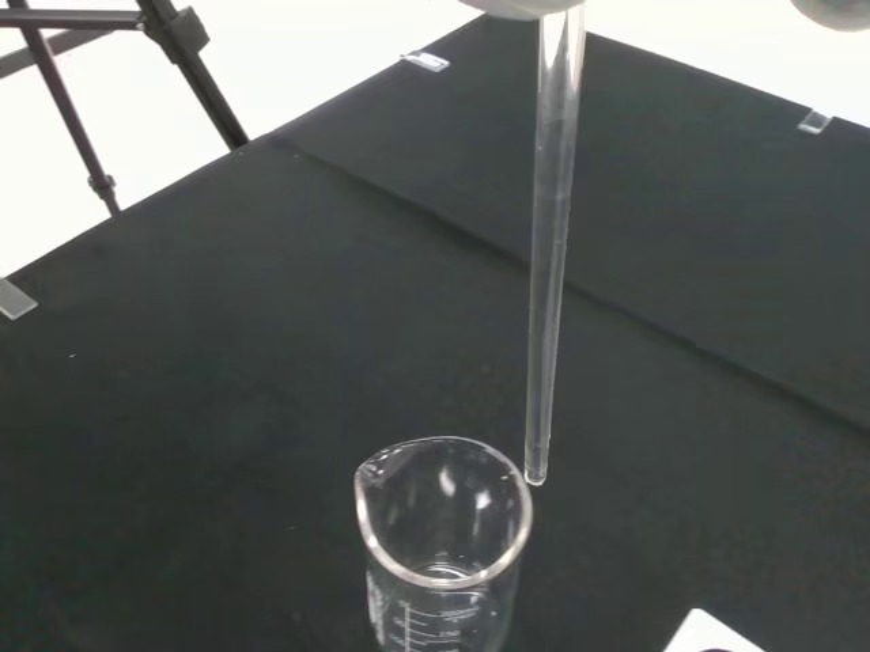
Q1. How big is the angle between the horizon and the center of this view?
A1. 44°

